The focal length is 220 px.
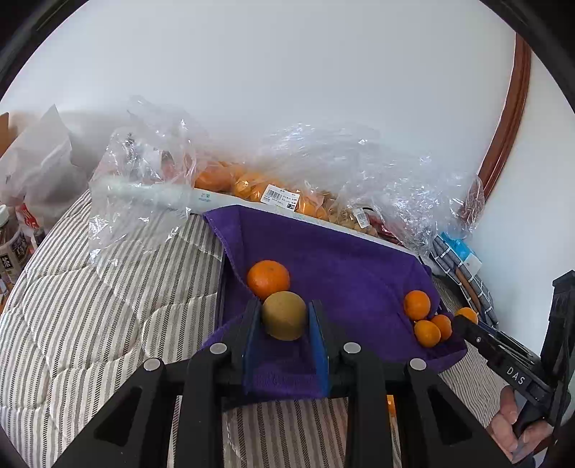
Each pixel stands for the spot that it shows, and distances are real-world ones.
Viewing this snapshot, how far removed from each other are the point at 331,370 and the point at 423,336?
0.232 metres

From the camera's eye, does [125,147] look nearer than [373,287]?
Yes

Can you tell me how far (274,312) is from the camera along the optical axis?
11.3cm

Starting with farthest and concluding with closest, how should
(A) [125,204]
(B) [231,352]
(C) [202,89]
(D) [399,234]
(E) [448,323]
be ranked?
(D) [399,234], (C) [202,89], (E) [448,323], (A) [125,204], (B) [231,352]

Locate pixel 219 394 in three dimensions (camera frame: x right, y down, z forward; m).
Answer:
(-0.022, 0.048, 0.060)

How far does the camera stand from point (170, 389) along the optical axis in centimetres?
6.2

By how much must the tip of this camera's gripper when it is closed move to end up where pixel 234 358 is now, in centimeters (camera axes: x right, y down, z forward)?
(-1.8, 0.5, -5.7)

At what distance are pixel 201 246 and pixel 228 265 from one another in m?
0.072

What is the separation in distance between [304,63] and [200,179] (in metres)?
0.282

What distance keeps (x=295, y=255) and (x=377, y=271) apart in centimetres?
14.0

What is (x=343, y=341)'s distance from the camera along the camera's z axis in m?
0.082

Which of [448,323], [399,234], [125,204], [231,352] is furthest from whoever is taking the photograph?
[399,234]

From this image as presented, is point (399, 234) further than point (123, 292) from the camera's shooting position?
Yes

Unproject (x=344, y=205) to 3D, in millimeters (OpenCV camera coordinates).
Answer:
(110, -80, 381)

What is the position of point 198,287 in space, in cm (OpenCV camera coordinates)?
(-8.4, 3.7, 20.4)

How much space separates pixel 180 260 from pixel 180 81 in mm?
324

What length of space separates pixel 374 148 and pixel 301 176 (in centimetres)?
17.3

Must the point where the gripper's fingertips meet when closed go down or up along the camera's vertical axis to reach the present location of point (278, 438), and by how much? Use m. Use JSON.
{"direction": "down", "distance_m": 0.106}

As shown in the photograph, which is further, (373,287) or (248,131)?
(248,131)

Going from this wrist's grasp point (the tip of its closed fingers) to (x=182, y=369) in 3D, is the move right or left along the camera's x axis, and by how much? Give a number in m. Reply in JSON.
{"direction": "left", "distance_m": 0.039}

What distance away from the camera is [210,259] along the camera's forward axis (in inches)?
9.39

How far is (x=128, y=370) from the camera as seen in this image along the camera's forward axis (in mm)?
117

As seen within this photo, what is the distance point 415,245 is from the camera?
370mm

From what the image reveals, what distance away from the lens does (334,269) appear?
291mm

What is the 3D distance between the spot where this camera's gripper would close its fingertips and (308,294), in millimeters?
114

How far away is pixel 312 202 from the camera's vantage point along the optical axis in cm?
36.2

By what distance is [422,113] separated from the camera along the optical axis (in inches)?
14.37
